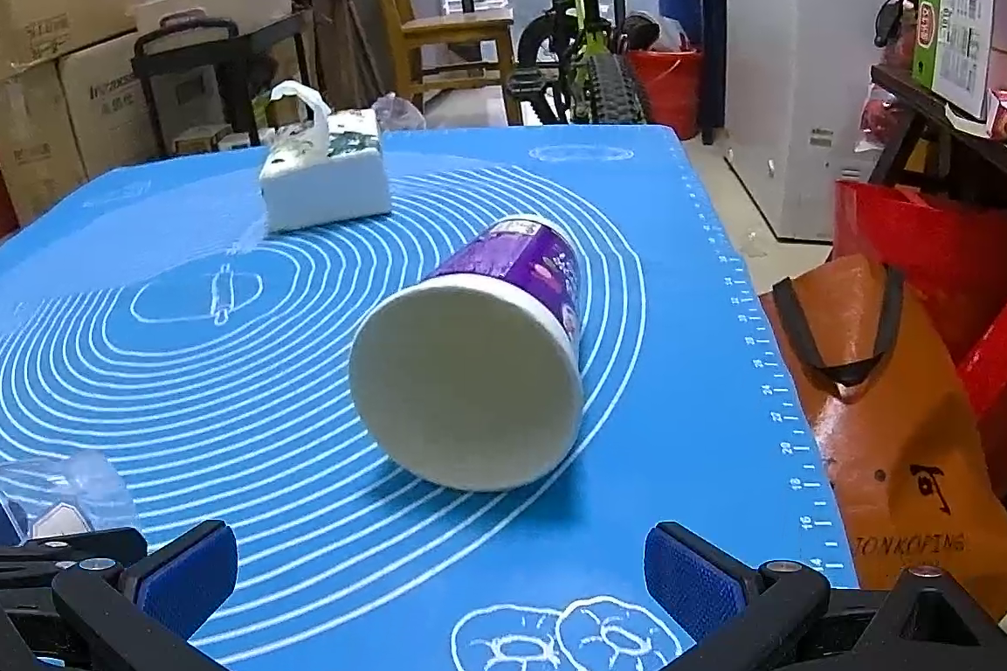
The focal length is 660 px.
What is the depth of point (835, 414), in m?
0.53
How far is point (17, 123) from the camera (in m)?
0.84
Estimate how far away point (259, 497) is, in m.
0.25
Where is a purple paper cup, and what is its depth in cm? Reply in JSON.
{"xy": [464, 365], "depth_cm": 21.2}
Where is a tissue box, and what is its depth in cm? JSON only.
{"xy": [333, 180], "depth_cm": 44.3}
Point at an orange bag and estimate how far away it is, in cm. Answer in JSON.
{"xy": [886, 409], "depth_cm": 51.7}
